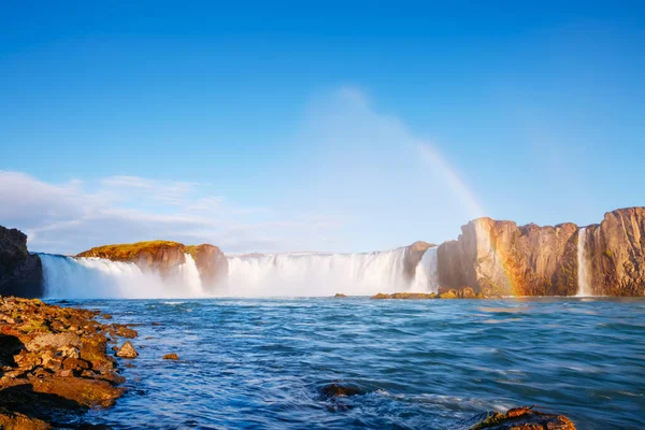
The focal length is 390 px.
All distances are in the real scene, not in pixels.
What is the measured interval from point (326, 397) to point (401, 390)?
2080 mm

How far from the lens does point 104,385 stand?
29.5ft

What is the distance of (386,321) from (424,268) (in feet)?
180

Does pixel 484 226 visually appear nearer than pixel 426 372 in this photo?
No

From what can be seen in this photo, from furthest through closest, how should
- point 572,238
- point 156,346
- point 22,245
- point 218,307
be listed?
point 572,238
point 22,245
point 218,307
point 156,346

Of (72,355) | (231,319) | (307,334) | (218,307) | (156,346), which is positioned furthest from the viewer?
(218,307)

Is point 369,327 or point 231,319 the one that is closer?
point 369,327

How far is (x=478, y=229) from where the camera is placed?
238ft

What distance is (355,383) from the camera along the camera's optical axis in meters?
10.6

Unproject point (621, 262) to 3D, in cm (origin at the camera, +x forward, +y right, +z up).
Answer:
(6481, 4965, -793)

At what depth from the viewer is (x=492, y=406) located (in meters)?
8.70

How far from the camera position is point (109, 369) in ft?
36.1

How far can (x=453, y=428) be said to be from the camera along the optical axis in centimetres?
702

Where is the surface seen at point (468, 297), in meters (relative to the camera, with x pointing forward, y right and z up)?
(65.25, 24.32, -13.73)

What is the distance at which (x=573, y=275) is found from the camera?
6862 cm

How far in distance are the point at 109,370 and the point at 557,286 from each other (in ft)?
251

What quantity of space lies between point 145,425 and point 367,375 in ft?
21.2

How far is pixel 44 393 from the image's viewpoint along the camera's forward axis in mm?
7770

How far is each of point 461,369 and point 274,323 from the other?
645 inches

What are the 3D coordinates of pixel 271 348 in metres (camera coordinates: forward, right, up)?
(16.30, -2.13, -5.58)

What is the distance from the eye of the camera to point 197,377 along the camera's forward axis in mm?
11008

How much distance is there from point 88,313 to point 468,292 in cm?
5660

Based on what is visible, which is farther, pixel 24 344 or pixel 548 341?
pixel 548 341
